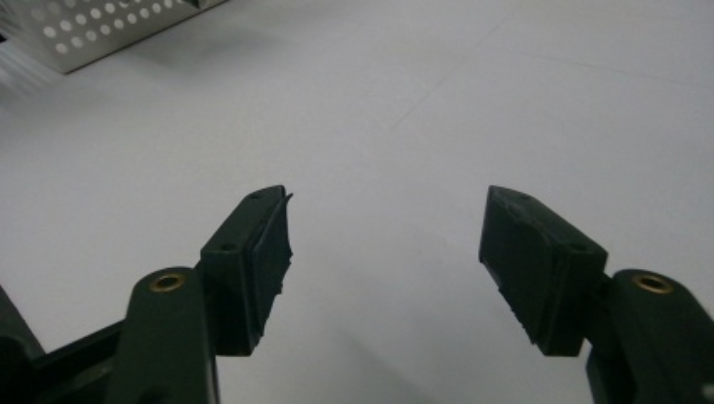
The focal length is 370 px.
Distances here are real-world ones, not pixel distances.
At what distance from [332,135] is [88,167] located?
171mm

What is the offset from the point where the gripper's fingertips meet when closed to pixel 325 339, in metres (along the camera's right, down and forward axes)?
(-0.022, 0.051, 0.041)

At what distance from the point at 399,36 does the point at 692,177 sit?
0.245 meters

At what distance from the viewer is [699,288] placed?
0.150m

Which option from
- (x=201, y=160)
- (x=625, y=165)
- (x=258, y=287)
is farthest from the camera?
(x=201, y=160)

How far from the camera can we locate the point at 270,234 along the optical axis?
0.083m

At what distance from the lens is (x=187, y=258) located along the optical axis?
190 mm

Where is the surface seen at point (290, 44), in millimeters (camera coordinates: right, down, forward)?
(-63, -151, 352)

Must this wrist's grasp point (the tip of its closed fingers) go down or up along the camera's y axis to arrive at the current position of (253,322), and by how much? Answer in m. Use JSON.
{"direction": "down", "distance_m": 0.018}

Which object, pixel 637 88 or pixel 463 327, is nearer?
pixel 463 327

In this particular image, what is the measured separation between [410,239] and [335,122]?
113 millimetres

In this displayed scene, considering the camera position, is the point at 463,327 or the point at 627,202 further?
the point at 627,202

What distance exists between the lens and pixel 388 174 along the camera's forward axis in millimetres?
217

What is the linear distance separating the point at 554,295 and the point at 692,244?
0.143 metres

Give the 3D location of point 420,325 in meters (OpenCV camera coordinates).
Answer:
(0.027, 0.052, 0.153)

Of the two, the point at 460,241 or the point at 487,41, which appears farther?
the point at 487,41

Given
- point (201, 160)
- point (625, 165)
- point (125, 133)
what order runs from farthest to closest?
point (125, 133), point (201, 160), point (625, 165)

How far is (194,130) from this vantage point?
0.269 metres

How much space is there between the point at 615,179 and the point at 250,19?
1.261ft

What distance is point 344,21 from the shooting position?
375mm

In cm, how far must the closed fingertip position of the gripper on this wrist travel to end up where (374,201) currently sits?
9.1

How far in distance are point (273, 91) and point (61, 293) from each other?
0.193 m

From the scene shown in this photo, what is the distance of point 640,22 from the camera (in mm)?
307

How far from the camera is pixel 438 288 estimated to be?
0.163 m

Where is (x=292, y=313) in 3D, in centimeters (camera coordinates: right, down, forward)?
(-2.9, 5.0, 16.3)

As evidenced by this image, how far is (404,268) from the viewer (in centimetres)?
17.2

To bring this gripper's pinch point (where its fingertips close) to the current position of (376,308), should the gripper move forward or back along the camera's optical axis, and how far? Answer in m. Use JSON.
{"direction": "forward", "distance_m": 0.048}
